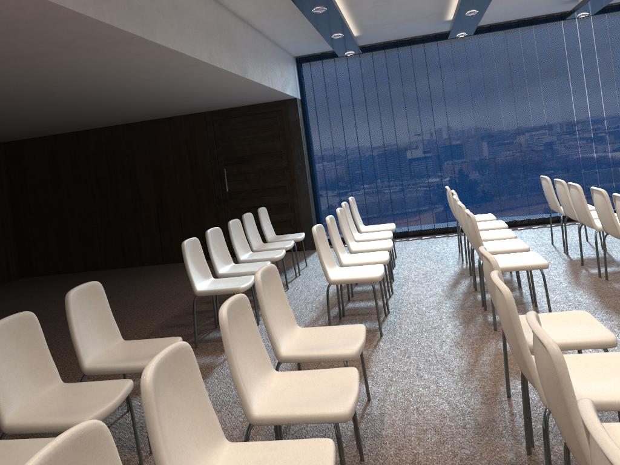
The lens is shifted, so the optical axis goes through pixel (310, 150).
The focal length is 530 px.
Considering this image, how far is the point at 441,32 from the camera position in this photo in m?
8.31

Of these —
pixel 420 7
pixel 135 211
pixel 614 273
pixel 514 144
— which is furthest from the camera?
pixel 135 211

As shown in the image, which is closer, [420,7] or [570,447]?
[570,447]

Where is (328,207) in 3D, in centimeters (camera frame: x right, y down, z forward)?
(30, 94, 866)

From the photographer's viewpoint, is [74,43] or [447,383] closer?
[447,383]

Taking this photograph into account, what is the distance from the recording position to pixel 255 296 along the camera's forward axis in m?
5.07

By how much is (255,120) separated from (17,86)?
432 cm

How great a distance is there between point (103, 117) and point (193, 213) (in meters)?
2.17

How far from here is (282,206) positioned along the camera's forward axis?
8651 millimetres

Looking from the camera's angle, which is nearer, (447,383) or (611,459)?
(611,459)

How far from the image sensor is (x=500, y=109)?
8193 millimetres

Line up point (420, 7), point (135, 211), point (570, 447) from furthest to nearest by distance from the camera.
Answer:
point (135, 211) → point (420, 7) → point (570, 447)

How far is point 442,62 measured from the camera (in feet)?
27.2

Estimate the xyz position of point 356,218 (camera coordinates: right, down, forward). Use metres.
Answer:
(0.62, 0.91, 7.03)

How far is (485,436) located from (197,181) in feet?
22.5

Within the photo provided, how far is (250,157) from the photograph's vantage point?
28.7 ft

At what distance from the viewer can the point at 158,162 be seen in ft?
29.5

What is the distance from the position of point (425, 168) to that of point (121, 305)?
15.9ft

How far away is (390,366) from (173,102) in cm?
474

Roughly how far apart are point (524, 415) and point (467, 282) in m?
3.10

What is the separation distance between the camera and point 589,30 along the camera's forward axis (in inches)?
312

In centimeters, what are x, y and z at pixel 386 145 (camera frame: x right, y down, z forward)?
(123, -9, 849)

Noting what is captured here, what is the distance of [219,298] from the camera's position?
243 inches
